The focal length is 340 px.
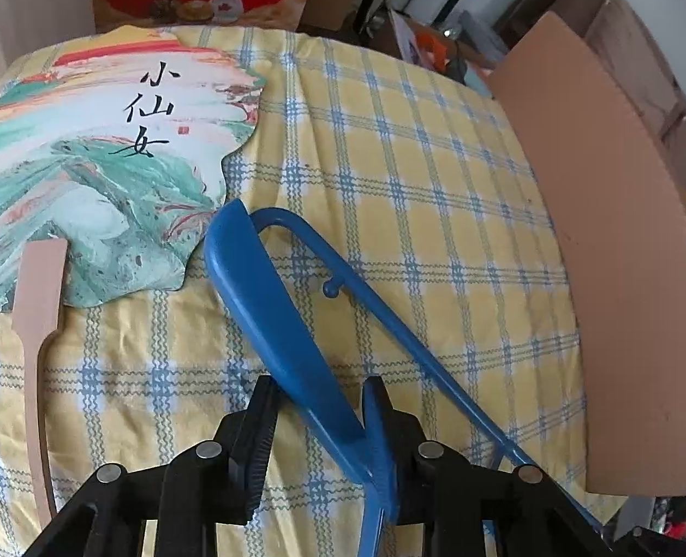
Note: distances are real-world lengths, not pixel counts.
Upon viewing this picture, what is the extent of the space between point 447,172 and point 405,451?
0.170 m

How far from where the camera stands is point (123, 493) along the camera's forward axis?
55mm

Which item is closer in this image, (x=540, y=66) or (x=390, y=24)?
(x=540, y=66)

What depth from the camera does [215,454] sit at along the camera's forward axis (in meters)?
0.072

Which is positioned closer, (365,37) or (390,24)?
(390,24)

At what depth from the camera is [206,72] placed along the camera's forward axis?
0.510ft

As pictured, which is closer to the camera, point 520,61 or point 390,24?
point 520,61

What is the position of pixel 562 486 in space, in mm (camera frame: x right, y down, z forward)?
(152, 134, 158)

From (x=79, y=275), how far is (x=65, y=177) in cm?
5.4

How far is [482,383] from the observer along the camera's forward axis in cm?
15.7

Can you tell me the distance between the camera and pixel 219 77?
0.157 m

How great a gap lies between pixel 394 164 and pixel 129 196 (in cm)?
13.8

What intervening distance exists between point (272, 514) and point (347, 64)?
0.259 meters

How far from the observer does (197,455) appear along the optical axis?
71 millimetres

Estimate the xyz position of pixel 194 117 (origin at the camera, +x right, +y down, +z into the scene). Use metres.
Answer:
(-0.073, -0.083, 0.145)

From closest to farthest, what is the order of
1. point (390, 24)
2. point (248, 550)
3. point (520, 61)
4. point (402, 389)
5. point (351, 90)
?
point (248, 550)
point (402, 389)
point (351, 90)
point (520, 61)
point (390, 24)

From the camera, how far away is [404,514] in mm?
63

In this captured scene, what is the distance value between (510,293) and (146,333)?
19.0 cm

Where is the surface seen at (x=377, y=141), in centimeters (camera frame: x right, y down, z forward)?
(2.1, -7.9, 18.4)

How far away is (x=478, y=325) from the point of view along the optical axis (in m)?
0.168

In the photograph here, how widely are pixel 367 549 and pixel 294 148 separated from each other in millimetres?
189

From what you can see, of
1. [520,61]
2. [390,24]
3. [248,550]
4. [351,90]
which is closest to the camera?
[248,550]

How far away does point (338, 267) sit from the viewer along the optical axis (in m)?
0.143
